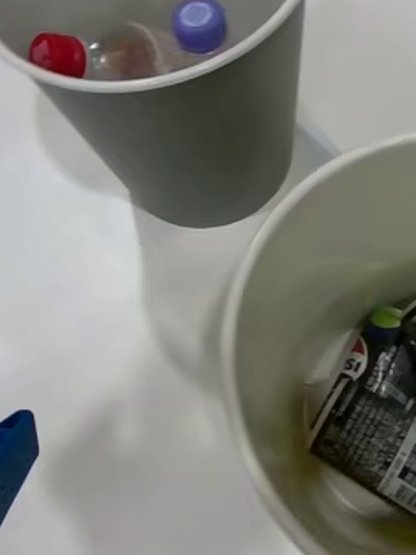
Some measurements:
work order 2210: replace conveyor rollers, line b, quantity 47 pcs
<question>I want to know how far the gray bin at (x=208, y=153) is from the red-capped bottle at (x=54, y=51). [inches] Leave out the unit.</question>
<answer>4.4</answer>
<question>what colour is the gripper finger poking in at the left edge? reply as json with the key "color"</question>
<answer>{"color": "blue"}</answer>
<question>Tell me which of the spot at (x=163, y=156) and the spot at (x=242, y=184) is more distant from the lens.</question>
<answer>spot at (x=242, y=184)</answer>
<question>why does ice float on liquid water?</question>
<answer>ice is less dense than liquid water, so it floats.</answer>
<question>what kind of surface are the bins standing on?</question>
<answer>a plain white surface</answer>
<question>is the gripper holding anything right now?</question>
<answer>no, nothing visible</answer>
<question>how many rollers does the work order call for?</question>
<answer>it calls for 47 pcs.</answer>
